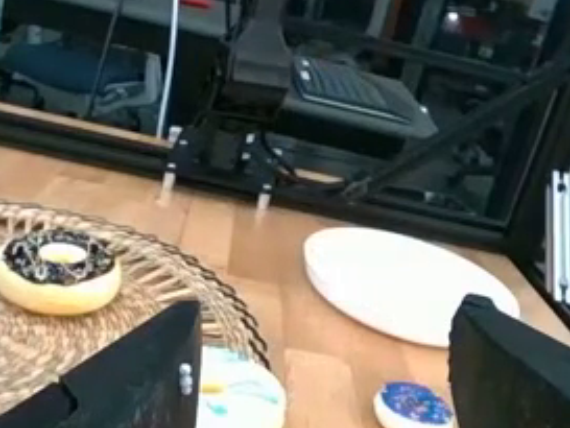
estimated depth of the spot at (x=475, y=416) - 95 millimeters
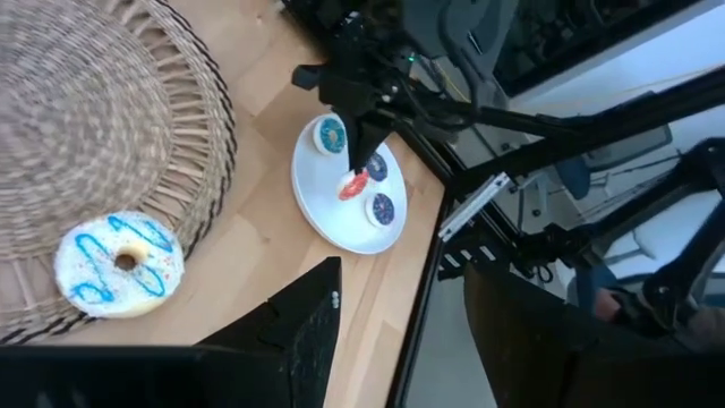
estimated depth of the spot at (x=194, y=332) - 325 millimeters
